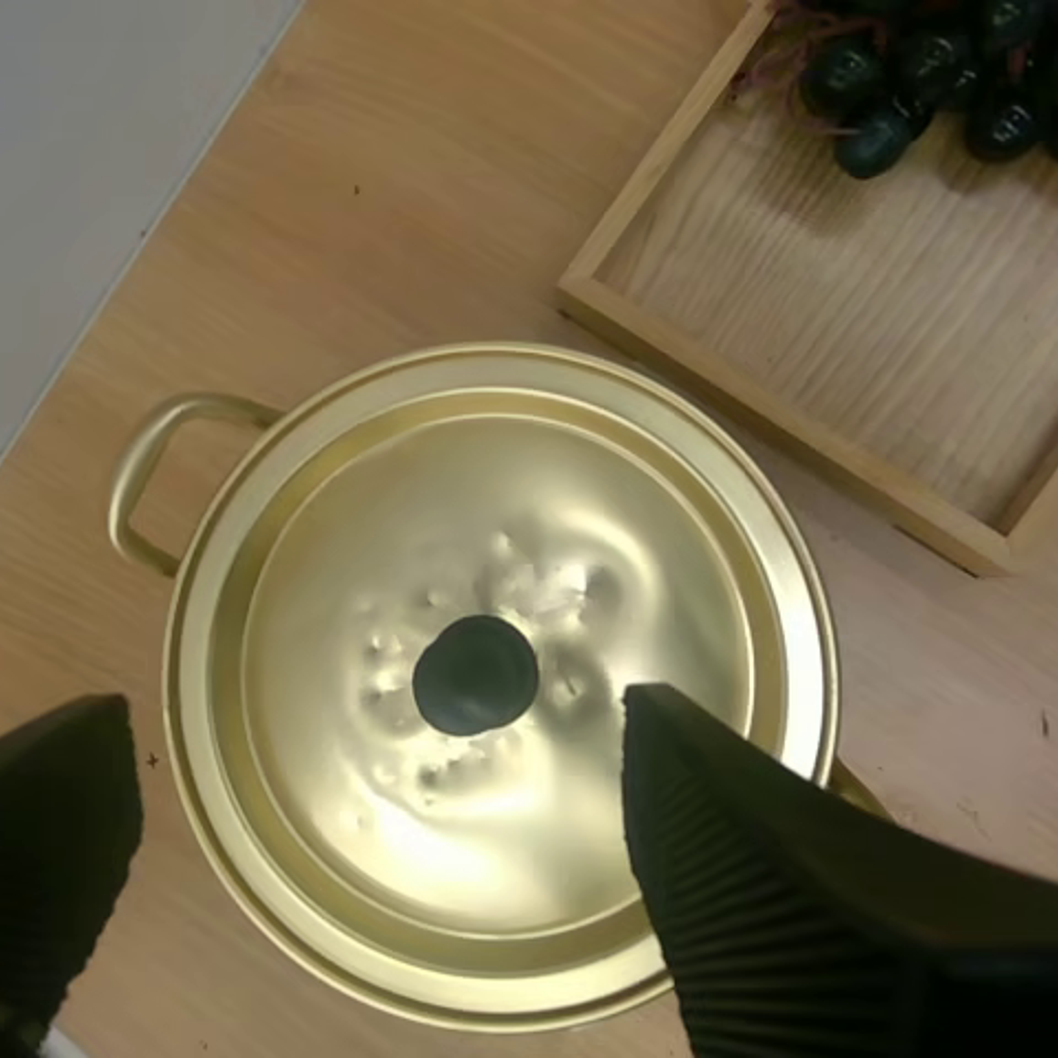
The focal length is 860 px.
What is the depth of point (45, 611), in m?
0.32
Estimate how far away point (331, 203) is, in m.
0.31
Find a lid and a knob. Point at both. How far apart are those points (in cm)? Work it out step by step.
Lid: at (596, 726), depth ≈ 21.1 cm
Knob: at (477, 673), depth ≈ 19.1 cm
Gap in the image plane ≈ 3.3 cm
Depth gap = 21.1 - 19.1 = 2.0 cm
Distance = sqrt(gap in the image plane^2 + depth gap^2) = sqrt(3.3^2 + 2.0^2) = 3.9 cm
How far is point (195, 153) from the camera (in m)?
0.32
